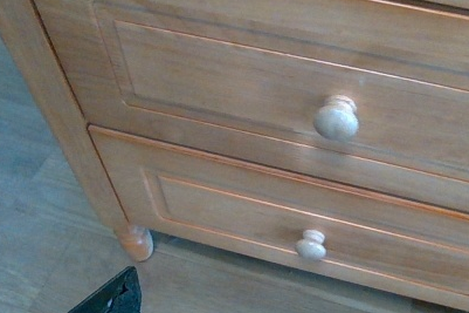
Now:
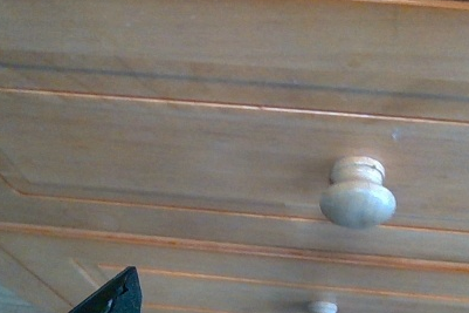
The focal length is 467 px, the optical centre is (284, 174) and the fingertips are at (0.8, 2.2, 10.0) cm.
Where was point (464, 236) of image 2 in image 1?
[411, 172]
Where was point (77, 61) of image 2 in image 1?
[190, 13]
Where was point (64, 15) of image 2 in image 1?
out of view
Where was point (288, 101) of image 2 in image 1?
[301, 51]
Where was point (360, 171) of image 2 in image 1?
[340, 102]
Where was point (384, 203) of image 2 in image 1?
[350, 120]
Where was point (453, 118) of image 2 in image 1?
[394, 73]
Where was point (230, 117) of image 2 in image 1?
[268, 59]
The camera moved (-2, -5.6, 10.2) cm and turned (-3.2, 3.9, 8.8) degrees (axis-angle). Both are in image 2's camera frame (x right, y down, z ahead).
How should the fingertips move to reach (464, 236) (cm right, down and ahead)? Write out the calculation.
Match in image 1: (411, 172)
Lens distortion: small
With the camera's turn undone = (411, 172) rotated by (3.2, -3.9, -8.8) degrees = (374, 129)
Parallax in y = 129 − 236 = -107 px
Pixels from centre = 129 − 174 = -45 px
Depth = (focal length × move down − pixels from centre × move ahead) / parallax = (467 × (-5.6) − (-45) × 10.2) / (-107) = (-2615.2 − (-459)) / (-107) = -2156.2 / (-107) = 20.2 cm
Right of the camera = (x − centre x) × depth / focal length = (464 − 284) × 20.2 / 467 = 7.8 cm
Down from the camera = (y − centre y) × depth / focal length = (236 − 174) × 20.2 / 467 = 2.7 cm
From the fingertips = (right, down, depth) − fingertips = (7.8, 2.7, 20.2) − (0.8, 2.2, 10.0) = (7.0, 0.5, 10.2) cm
If I closed now, would that point be between the fingertips? no
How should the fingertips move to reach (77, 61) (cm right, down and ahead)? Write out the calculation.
Match in image 1: (190, 13)
Lens distortion: small
With the camera's turn undone = (190, 13) rotated by (3.2, -3.9, -8.8) degrees = (128, 0)
Parallax in y = 0 − 61 = -61 px
Pixels from centre = 0 − 174 = -174 px
Depth = (focal length × move down − pixels from centre × move ahead) / parallax = (467 × (-5.6) − (-174) × 10.2) / (-61) = (-2615.2 − (-1774.8)) / (-61) = -840.4 / (-61) = 13.8 cm
Right of the camera = (x − centre x) × depth / focal length = (77 − 284) × 13.8 / 467 = -6.1 cm
Down from the camera = (y − centre y) × depth / focal length = (61 − 174) × 13.8 / 467 = -3.3 cm
From the fingertips = (right, down, depth) − fingertips = (-6.1, -3.3, 13.8) − (0.8, 2.2, 10.0) = (-6.9, -5.5, 3.8) cm
If I closed now, would that point be between the fingertips? no
